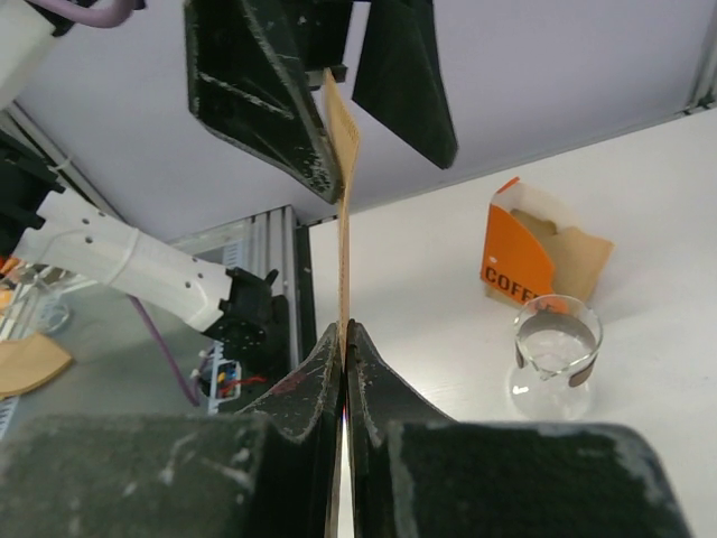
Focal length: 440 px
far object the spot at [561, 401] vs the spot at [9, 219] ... the spot at [561, 401]
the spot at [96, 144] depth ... 68.1cm
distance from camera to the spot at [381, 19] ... 21.5cm
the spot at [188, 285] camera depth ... 47.3cm
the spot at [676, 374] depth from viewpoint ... 46.2cm
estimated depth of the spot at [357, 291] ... 64.9cm
